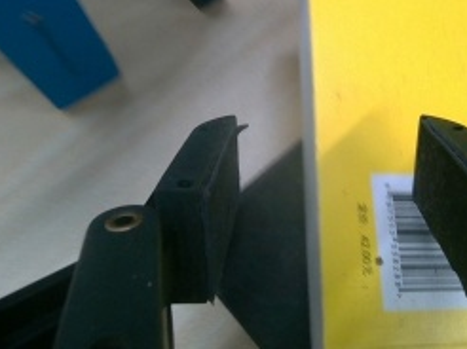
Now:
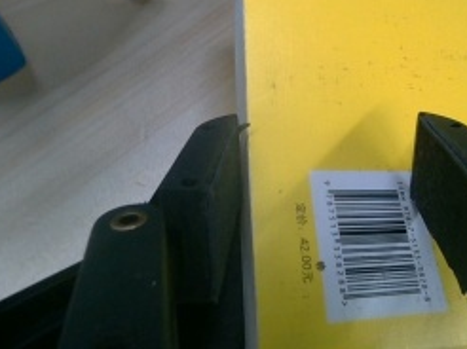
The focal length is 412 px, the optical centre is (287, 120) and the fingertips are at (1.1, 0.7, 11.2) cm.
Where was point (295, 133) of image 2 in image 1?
[356, 143]
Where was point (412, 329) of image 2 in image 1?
[460, 322]
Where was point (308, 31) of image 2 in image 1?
[368, 48]
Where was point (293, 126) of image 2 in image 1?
[355, 136]
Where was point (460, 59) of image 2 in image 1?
out of view
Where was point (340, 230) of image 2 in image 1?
[398, 229]
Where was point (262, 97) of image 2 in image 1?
[328, 107]
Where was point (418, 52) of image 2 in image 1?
out of view
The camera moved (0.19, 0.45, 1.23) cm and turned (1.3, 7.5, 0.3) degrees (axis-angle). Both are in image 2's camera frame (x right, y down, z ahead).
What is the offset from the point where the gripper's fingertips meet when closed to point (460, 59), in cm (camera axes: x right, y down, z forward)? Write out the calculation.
Same point in image 1: out of view, so can't triangulate
Estimated depth ≈ 12.2 cm
Right of the camera = (x − centre x) × depth / focal length = (460 − 287) × 12.2 / 412 = 5.1 cm
Down from the camera = (y − centre y) × depth / focal length = (59 − 120) × 12.2 / 412 = -1.8 cm
Offset = (right, down, depth) − fingertips = (5.1, -1.8, 12.2) − (1.1, 0.7, 11.2) = (4.0, -2.5, 1.0) cm
If I closed now, would that point be between the fingertips? no
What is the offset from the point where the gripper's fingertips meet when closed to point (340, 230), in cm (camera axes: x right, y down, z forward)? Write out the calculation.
Same point in image 1: (398, 229)
Lens distortion: small
Without the rotation = (398, 229) rotated by (-1.3, -7.5, -0.3) degrees = (343, 236)
Parallax in y = 236 − 230 = 6 px, too small to triangulate
Estimated depth ≈ 8.6 cm
Right of the camera = (x − centre x) × depth / focal length = (340 − 287) × 8.6 / 412 = 1.1 cm
Down from the camera = (y − centre y) × depth / focal length = (230 − 120) × 8.6 / 412 = 2.3 cm
Offset = (right, down, depth) − fingertips = (1.1, 2.3, 8.6) − (1.1, 0.7, 11.2) = (0.0, 1.6, -2.6) cm
If I closed now, would that point be between the fingertips? maybe
